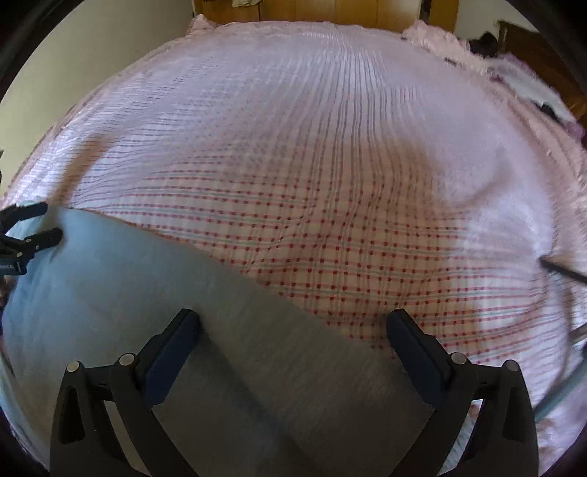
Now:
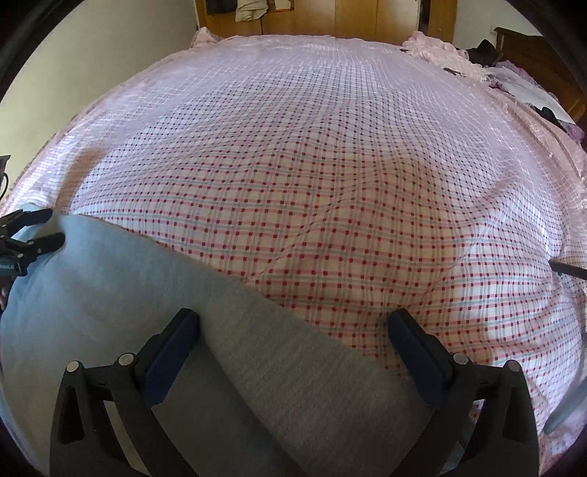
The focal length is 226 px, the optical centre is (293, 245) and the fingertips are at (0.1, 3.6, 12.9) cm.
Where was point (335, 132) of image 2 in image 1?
[335, 126]
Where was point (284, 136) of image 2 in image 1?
[285, 131]
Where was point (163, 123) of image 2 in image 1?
[165, 119]
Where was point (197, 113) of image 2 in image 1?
[199, 109]
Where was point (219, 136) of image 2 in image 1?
[221, 132]
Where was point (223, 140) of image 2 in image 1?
[226, 136]
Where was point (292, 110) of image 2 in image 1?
[293, 106]
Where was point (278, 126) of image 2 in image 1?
[279, 121]
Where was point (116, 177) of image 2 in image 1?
[120, 173]
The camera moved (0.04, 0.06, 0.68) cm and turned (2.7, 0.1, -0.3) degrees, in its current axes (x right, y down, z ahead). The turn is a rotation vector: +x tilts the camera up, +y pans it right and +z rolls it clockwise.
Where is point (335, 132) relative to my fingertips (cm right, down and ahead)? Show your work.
In image 1: (335, 126)
Lens distortion: too large to triangulate
Estimated depth: about 14.8 cm
Right of the camera: about 3.1 cm
Down from the camera: about -8.3 cm
Offset = (right, down, depth) - fingertips = (3.1, -8.3, 14.8) - (0.1, 3.6, 12.9) = (3.0, -11.9, 1.9) cm
If I closed now, would that point be between the fingertips? no
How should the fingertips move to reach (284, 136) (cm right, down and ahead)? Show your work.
In image 1: (285, 131)
Lens distortion: small
Corrected for the turn = (285, 131) rotated by (-2.7, -0.1, 0.3) degrees = (285, 144)
Shift in y = 144 - 136 = 8 px, too small to triangulate
Estimated depth: about 14.7 cm
Right of the camera: about -0.6 cm
Down from the camera: about -7.7 cm
Offset = (right, down, depth) - fingertips = (-0.6, -7.7, 14.7) - (0.1, 3.6, 12.9) = (-0.7, -11.3, 1.8) cm
If I closed now, would that point be between the fingertips? no
